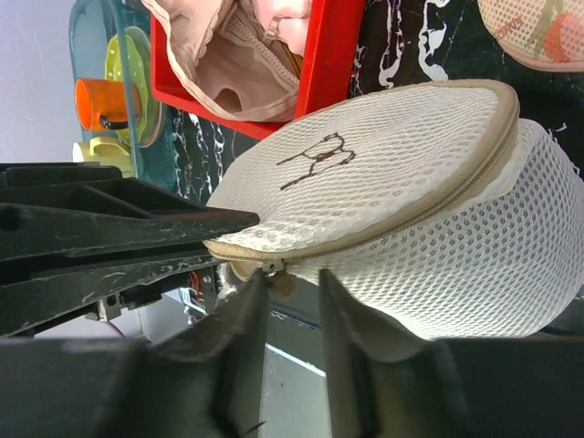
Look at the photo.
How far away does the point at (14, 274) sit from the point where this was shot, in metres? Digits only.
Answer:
0.130
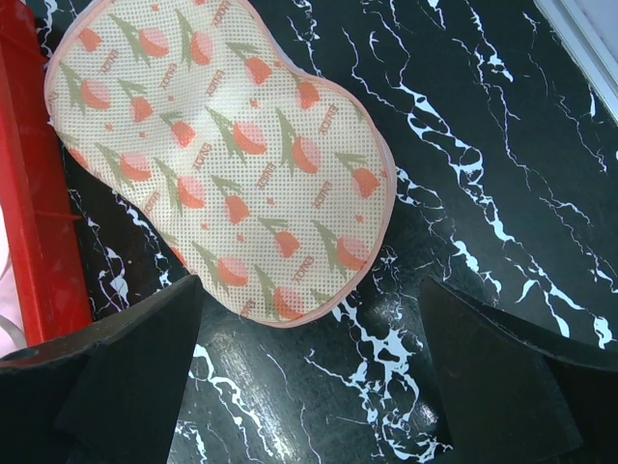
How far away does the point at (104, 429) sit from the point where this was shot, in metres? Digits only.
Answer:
0.080
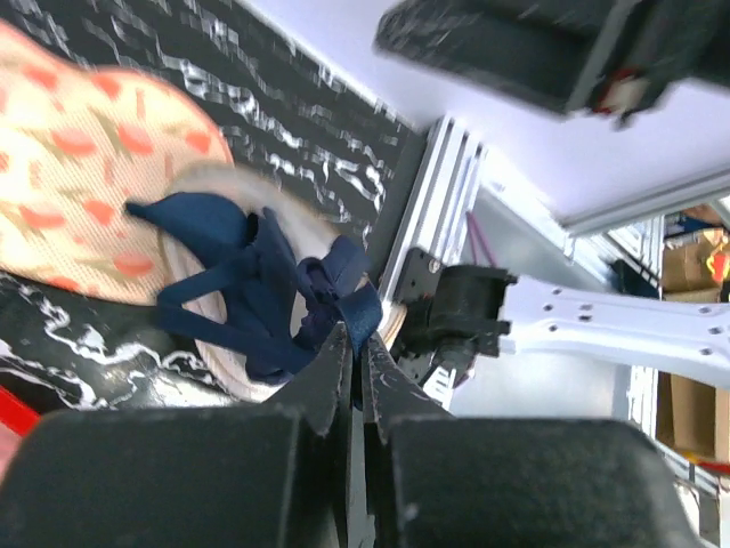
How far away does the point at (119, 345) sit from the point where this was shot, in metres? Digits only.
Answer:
0.367
